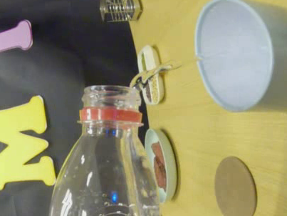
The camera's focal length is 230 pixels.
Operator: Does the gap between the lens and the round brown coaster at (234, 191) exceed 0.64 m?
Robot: nope
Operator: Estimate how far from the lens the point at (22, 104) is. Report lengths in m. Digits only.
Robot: 0.797
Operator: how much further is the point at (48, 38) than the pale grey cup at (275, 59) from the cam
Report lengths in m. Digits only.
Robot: 0.759
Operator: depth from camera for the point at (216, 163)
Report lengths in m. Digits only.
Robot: 0.373
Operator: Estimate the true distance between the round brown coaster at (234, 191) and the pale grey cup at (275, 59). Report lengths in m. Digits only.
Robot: 0.291
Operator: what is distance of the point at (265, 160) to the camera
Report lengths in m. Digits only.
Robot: 0.248
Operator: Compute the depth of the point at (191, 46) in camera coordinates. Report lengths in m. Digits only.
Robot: 0.404
